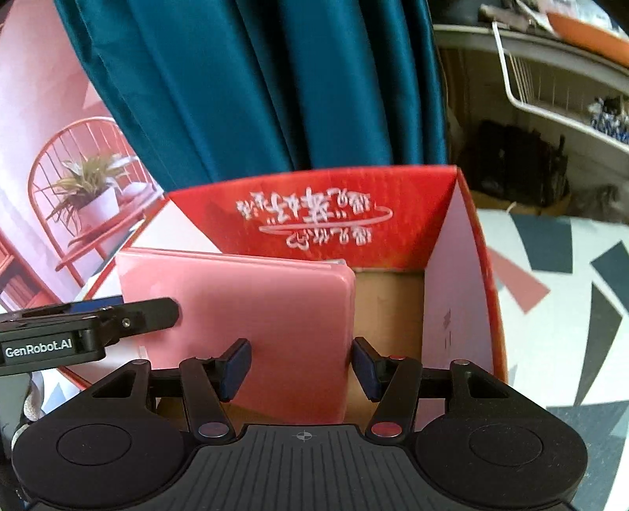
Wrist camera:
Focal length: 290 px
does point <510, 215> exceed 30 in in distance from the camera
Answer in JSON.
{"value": false}
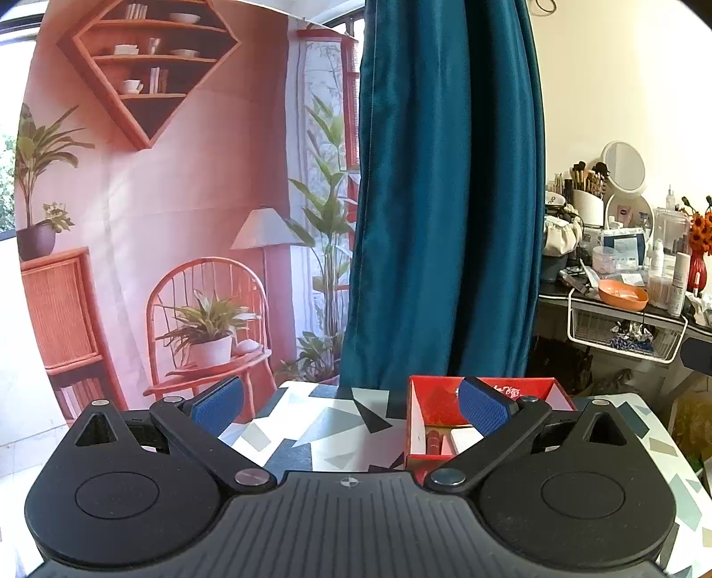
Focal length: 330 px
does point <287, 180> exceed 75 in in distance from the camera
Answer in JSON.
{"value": false}
